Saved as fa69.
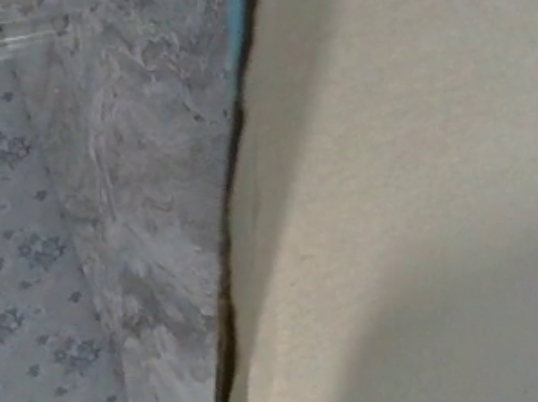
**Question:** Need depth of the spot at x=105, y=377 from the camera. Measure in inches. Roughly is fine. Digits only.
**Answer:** 29

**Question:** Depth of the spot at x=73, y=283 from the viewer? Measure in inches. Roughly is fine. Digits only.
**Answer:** 29

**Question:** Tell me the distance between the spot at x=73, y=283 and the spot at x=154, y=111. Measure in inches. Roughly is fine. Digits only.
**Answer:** 14

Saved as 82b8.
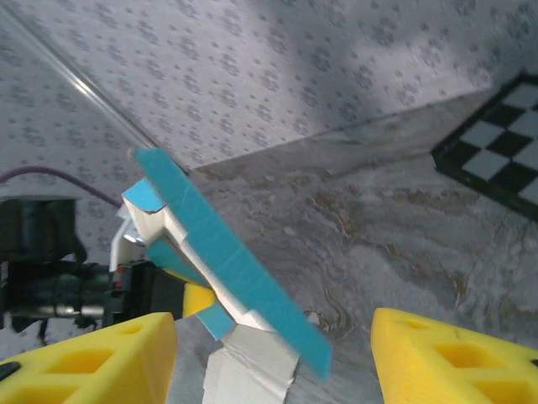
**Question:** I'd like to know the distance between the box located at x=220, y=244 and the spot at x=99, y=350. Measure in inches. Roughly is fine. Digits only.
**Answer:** 3

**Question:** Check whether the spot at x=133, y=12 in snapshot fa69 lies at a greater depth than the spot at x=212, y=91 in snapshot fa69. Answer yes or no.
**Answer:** Yes.

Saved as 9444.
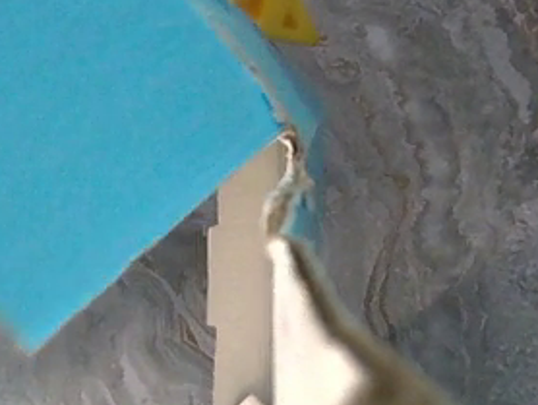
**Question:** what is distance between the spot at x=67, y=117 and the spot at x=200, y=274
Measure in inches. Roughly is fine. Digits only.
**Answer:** 10

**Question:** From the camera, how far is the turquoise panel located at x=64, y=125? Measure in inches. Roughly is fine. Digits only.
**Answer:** 5

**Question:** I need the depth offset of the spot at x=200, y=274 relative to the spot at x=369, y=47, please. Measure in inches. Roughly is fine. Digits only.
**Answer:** -2

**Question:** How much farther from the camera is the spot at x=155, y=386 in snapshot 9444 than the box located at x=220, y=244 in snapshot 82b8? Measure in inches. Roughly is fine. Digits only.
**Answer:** 8

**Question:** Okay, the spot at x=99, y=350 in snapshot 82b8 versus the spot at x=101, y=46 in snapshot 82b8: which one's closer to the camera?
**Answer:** spot at x=99, y=350 in snapshot 82b8

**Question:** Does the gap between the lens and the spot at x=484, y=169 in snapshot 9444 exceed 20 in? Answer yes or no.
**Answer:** No.

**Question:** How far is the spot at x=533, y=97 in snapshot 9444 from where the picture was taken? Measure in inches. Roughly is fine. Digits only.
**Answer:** 15

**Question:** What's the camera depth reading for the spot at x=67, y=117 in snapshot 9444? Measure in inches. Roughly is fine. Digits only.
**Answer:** 5

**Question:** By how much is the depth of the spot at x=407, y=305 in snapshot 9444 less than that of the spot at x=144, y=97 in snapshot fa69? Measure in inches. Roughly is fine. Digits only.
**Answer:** 5

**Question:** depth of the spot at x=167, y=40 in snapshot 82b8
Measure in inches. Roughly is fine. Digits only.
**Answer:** 26

